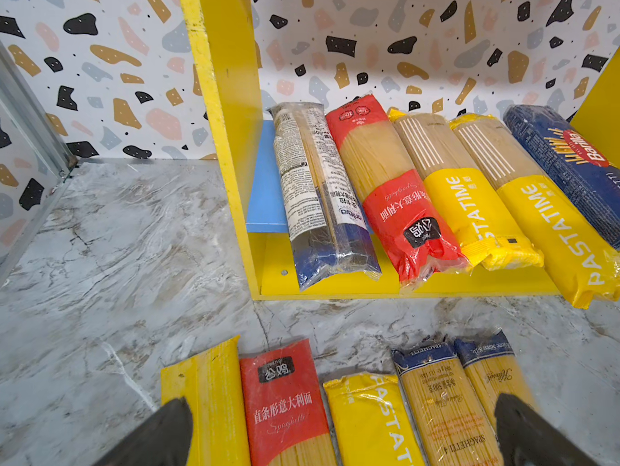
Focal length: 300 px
**Question:** What lateral offset separates the Barilla pack near (611, 200) from the gripper's fingertips?
1. 0.31 m right
2. 0.31 m left
**Answer:** 1

**Question:** The Barilla pack near (611, 200) — depth?
1. 0.34 m
2. 0.24 m
3. 0.16 m
**Answer:** 1

**Question:** how far left-right is the red spaghetti pack near (418, 242) relative to the hand
1. 0.07 m left
2. 0.07 m right
**Answer:** 2

**Question:** find the forward offset of the red spaghetti pack near (418, 242) from the fingertips along the gripper's pointing direction
1. 0.06 m
2. 0.19 m
3. 0.10 m
**Answer:** 2

